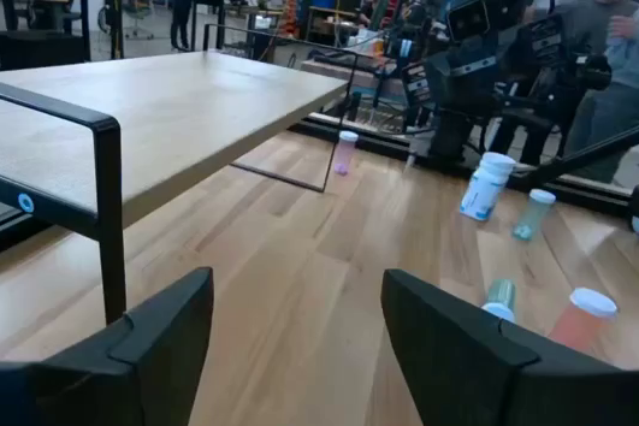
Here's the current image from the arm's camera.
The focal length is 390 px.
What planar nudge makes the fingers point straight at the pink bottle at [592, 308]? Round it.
Right by 9 inches, down by 4 inches
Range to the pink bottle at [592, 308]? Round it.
Around 11 inches
